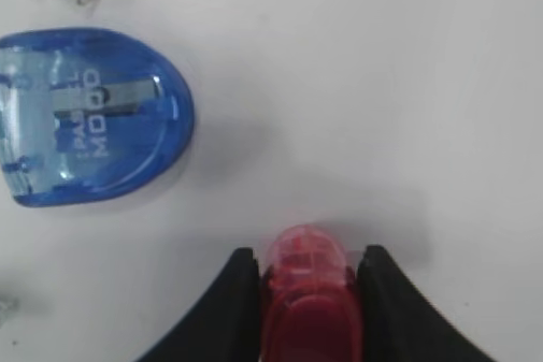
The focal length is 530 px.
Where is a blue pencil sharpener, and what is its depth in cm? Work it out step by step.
Pixel: (87, 119)
Opposite edges: (84, 28), (100, 200)
Size in the image = sqrt((100 - 84)**2 + (200 - 28)**2) = 173 px
Physical size ~ 3.6 cm
Depth = focal length * physical size / size in the image = 530 * 3.6 / 173 = 11.0 cm
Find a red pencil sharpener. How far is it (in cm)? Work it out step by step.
Pixel: (306, 330)
Opposite edges: (261, 326), (361, 328)
Size in the image = sqrt((361 - 261)**2 + (328 - 326)**2) = 100 px
Physical size ~ 1.9 cm
Depth = focal length * physical size / size in the image = 530 * 1.9 / 100 = 10.1 cm
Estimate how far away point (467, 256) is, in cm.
13.9
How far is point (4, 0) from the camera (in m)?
0.121
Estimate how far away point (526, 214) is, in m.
0.140
